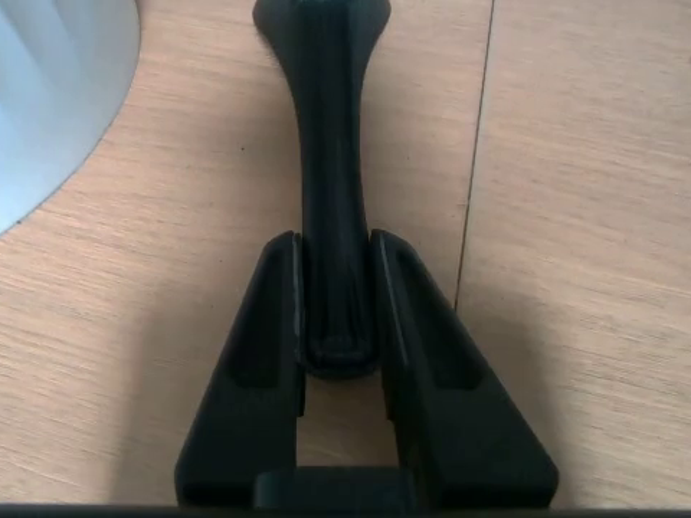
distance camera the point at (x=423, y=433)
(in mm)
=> 77 mm
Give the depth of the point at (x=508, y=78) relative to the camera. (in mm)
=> 161 mm
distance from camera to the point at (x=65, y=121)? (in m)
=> 0.149 m
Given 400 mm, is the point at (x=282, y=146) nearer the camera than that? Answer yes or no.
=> yes
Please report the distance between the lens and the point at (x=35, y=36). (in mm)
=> 135 mm
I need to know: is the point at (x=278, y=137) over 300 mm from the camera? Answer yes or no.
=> no
